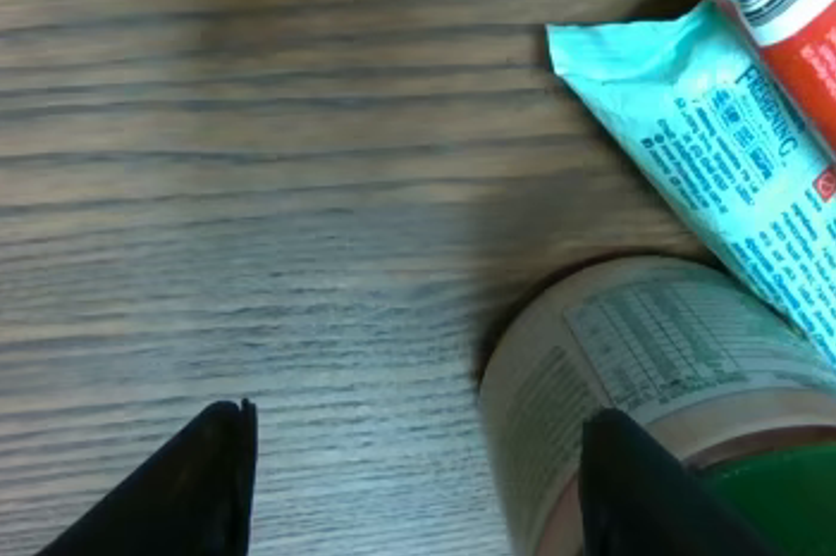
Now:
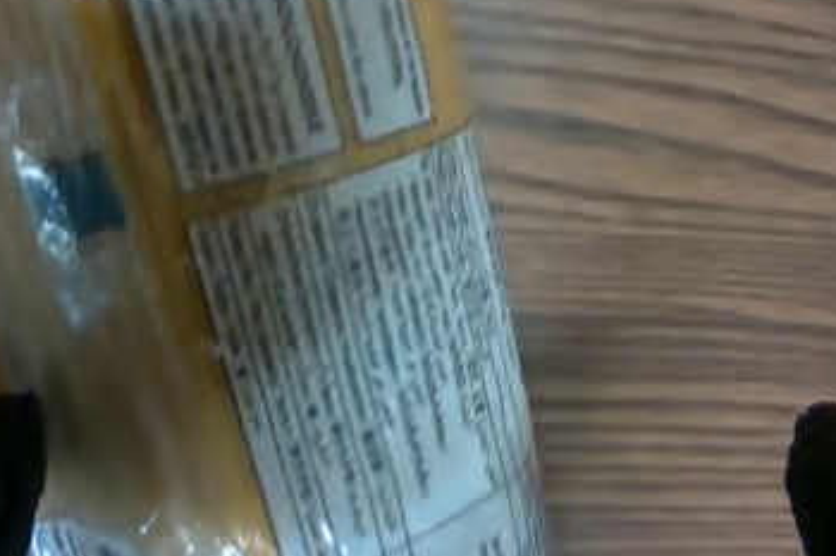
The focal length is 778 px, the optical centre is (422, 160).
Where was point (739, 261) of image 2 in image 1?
out of view
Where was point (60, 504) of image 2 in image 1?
out of view
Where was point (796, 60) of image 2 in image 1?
out of view
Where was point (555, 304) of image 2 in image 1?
out of view
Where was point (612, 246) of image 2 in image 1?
out of view
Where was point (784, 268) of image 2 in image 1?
out of view
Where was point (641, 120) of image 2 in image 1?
out of view
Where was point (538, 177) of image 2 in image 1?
out of view
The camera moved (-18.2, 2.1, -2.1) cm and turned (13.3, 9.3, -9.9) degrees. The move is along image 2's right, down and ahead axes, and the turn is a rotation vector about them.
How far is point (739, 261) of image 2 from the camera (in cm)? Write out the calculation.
In image 1: out of view, so can't triangulate
Depth by eye: about 14.2 cm
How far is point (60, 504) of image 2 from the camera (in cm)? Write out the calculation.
In image 1: out of view, so can't triangulate
Depth by eye: about 10.3 cm
